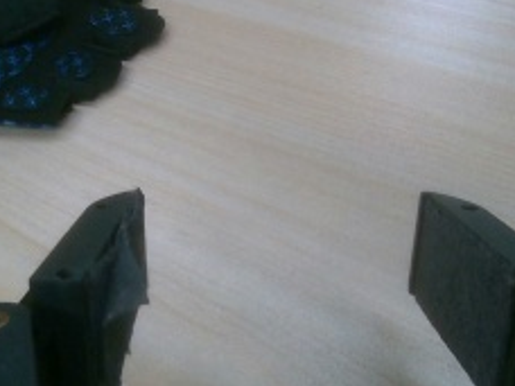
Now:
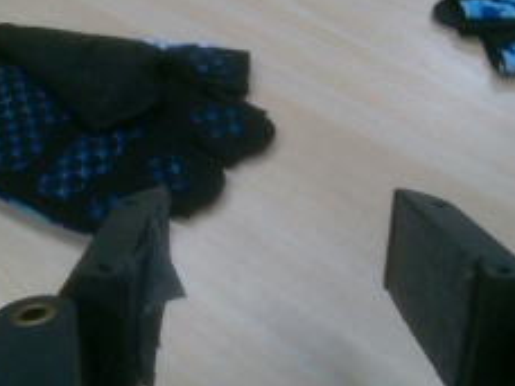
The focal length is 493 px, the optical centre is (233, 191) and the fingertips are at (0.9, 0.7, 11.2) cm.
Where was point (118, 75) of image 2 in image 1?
out of view
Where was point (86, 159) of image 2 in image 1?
out of view
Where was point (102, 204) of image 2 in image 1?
[14, 95]
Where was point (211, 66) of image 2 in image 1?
out of view
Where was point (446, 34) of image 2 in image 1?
out of view
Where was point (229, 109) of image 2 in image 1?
[124, 11]
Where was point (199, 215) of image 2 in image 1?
[103, 97]
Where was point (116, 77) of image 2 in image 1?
[20, 0]
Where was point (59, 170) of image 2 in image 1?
out of view
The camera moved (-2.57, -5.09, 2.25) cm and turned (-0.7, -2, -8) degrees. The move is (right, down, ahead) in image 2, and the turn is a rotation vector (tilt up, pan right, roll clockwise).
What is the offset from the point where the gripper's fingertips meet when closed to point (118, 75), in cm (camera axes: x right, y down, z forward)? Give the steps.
In image 1: out of view, so can't triangulate
Depth by eye ~ 18.3 cm
Right of the camera = (x - centre x) * depth / focal length = (118 - 233) * 18.3 / 493 = -4.3 cm
Down from the camera = (y - centre y) * depth / focal length = (75 - 191) * 18.3 / 493 = -4.3 cm
From the fingertips = (right, down, depth) - fingertips = (-4.3, -4.3, 18.3) - (0.9, 0.7, 11.2) = (-5.2, -5.0, 7.1) cm
Between the fingers? no
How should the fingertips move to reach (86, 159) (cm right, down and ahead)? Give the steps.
In image 1: out of view, so can't triangulate
Depth by eye ~ 16.5 cm
Right of the camera = (x - centre x) * depth / focal length = (86 - 233) * 16.5 / 493 = -4.9 cm
Down from the camera = (y - centre y) * depth / focal length = (159 - 191) * 16.5 / 493 = -1.1 cm
From the fingertips = (right, down, depth) - fingertips = (-4.9, -1.1, 16.5) - (0.9, 0.7, 11.2) = (-5.8, -1.8, 5.3) cm
Between the fingers? no
